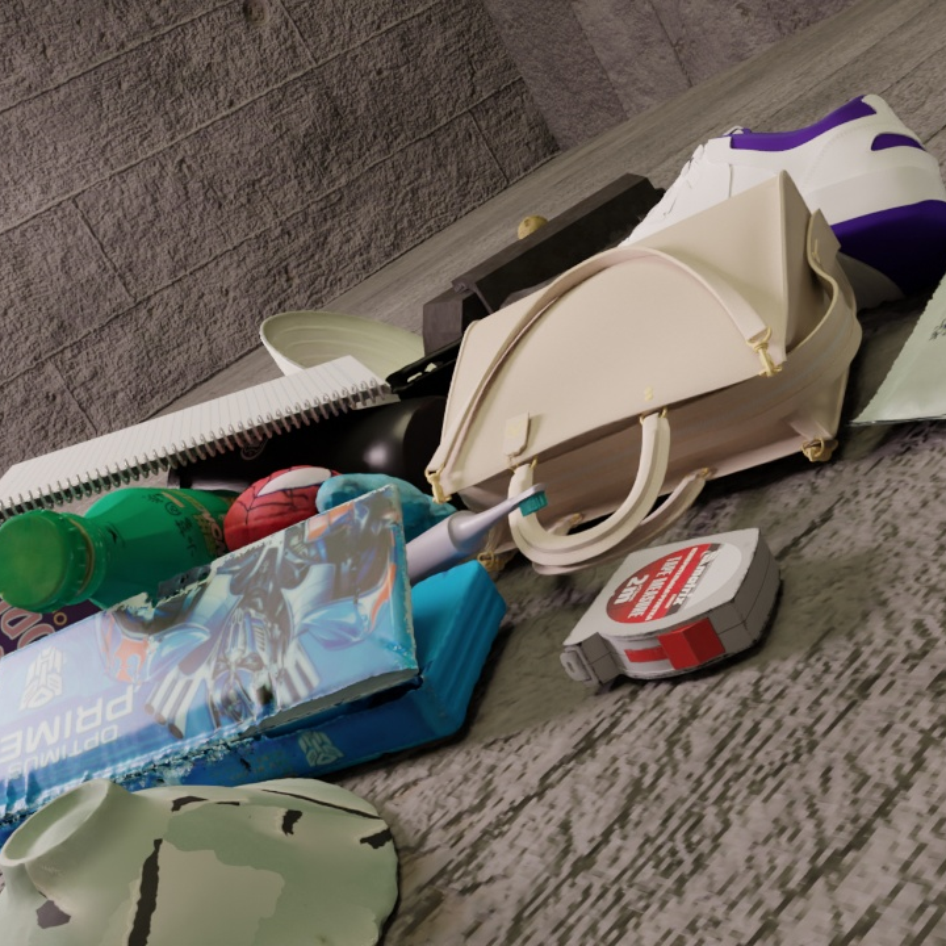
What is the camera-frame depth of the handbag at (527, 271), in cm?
91.8
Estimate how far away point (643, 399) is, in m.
0.485
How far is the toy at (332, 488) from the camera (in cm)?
61.2
